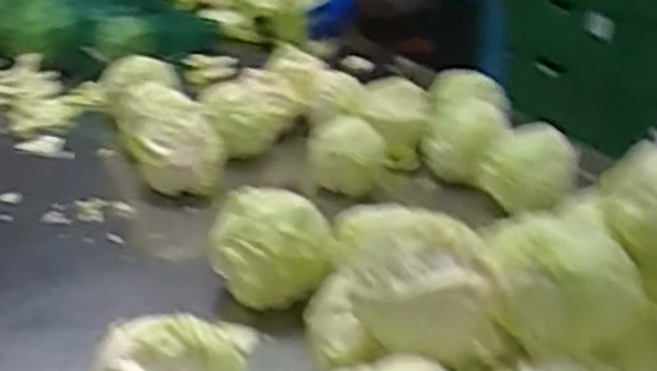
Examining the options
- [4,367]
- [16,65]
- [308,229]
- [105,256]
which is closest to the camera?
[4,367]

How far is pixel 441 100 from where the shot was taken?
53.65 inches

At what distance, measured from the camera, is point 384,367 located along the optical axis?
64.5 centimetres

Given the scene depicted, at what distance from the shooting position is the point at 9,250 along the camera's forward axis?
3.288ft

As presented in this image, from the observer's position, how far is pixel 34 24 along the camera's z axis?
1.592 metres

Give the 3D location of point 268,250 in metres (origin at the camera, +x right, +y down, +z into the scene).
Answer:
(-0.063, 0.068, 0.880)

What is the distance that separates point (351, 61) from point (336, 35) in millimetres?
153

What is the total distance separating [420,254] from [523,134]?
1.942 ft

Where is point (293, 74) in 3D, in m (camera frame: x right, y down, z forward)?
(-0.059, -0.189, 1.438)

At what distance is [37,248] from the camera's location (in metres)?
1.009

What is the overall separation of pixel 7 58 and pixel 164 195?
652mm

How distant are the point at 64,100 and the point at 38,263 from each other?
562 millimetres

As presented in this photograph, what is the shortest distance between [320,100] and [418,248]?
0.782 m

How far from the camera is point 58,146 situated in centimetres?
129.4

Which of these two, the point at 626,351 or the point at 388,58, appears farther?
the point at 388,58

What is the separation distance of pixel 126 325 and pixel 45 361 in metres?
0.158

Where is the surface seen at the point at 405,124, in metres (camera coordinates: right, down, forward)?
(0.121, -0.095, 1.335)

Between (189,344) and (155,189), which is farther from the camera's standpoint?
(155,189)

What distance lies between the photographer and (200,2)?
7.064 ft

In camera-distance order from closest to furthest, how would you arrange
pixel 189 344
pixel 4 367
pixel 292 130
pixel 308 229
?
1. pixel 189 344
2. pixel 4 367
3. pixel 308 229
4. pixel 292 130

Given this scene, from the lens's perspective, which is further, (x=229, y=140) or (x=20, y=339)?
(x=229, y=140)

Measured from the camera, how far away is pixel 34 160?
4.242 feet

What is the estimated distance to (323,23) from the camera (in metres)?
1.933
